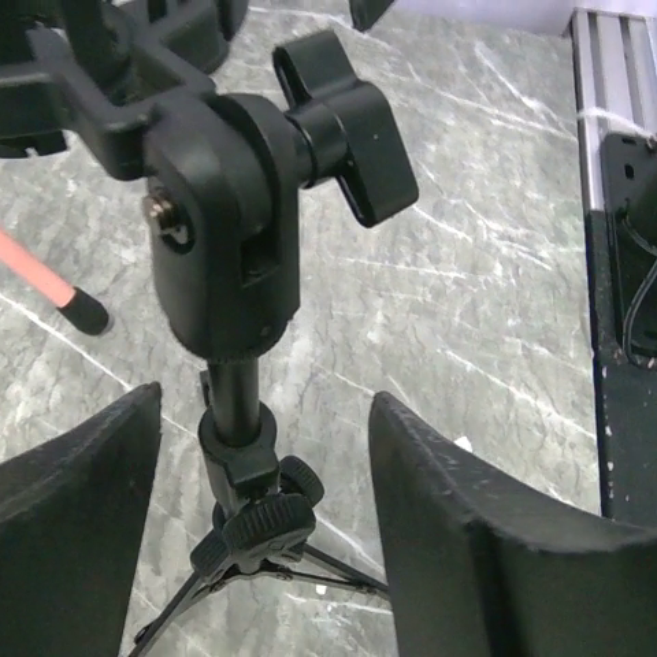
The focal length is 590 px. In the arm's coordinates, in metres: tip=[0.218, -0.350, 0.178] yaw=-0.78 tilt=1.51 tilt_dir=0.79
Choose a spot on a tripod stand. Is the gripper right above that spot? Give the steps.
Tripod stand: at (236, 153)
Where the gripper would land: (271, 564)
Offset right in the picture ~ -0.002 m
Offset up in the picture ~ -0.009 m, ignoring height (the point only appears above the landing spot because of the viewpoint)
Picture right, in the arm's axes = (cos(yaw), sin(yaw)) = (cos(-0.78), sin(-0.78)) = (0.711, -0.703)
Picture up, in the arm's axes = (-sin(yaw), cos(yaw)) = (0.703, 0.711)
Move = offset right * picture right + offset up * picture up = -0.002 * (0.711, -0.703) + (-0.009) * (0.703, 0.711) = (-0.008, -0.005) m
New position = tip + move = (0.218, -0.350) + (-0.008, -0.005) = (0.210, -0.355) m
Length of the move = sqrt((-0.008)**2 + (-0.005)**2) = 0.009 m
Lined up (within 0.02 m)? 0.009 < 0.02, so yes
